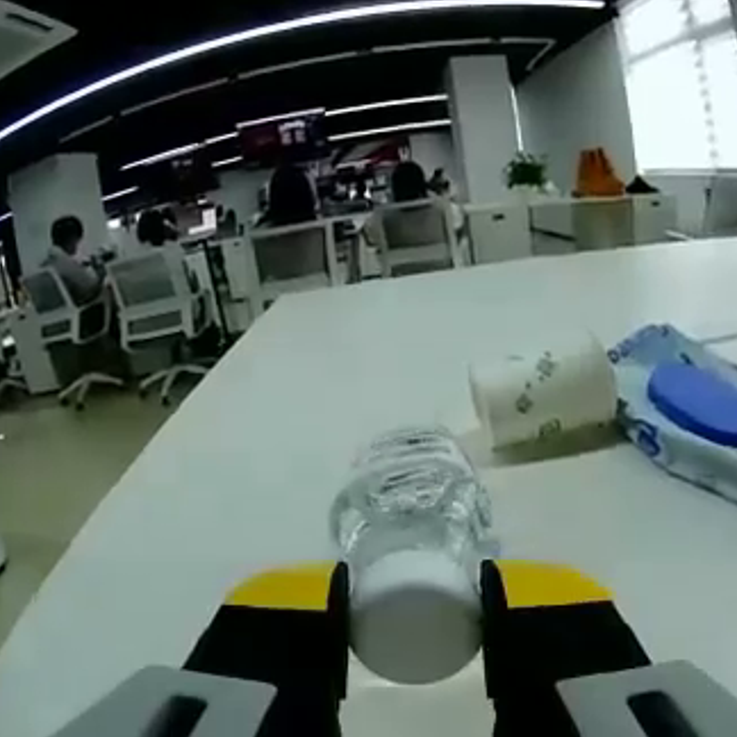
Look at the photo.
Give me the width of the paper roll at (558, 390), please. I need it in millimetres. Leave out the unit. 53
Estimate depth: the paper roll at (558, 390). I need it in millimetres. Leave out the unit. 295
